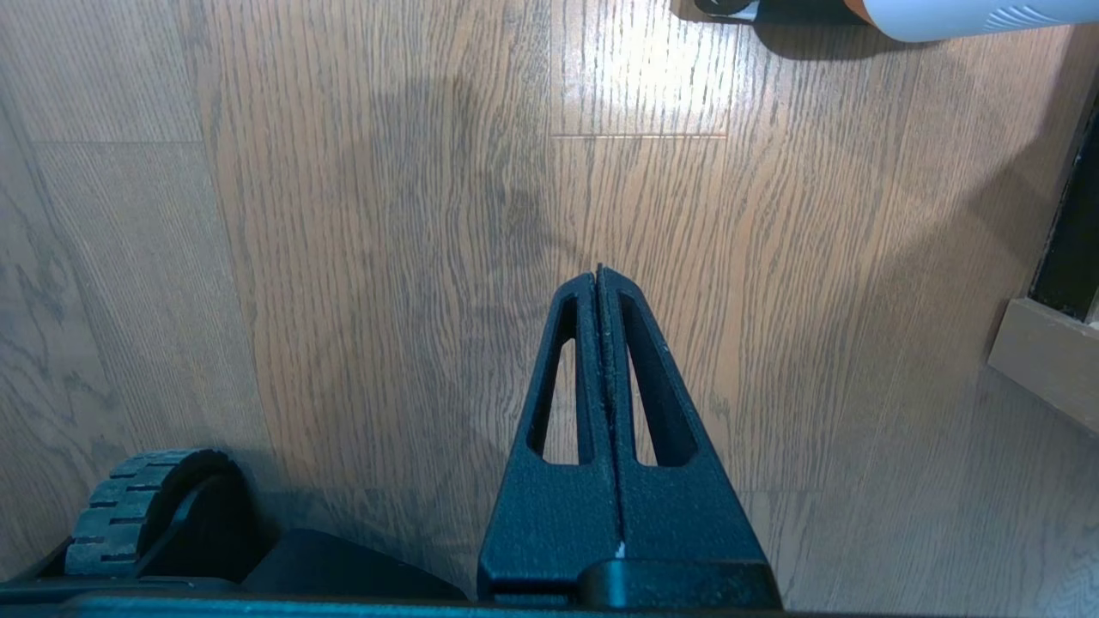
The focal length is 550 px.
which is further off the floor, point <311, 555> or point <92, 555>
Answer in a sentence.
Point <92, 555> is higher.
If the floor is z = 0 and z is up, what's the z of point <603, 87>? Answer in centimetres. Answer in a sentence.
Its height is 0.0 cm.
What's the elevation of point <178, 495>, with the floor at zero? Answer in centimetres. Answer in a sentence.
It's 7.3 cm up.
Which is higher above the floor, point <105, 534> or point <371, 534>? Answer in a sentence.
It's point <105, 534>.
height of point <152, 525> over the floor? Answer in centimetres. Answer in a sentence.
Its height is 10.6 cm.
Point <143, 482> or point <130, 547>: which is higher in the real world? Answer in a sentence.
Point <130, 547> is higher.
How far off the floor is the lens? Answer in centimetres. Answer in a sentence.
It's 41.6 cm up.
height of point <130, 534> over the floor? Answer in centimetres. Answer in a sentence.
It's 11.6 cm up.
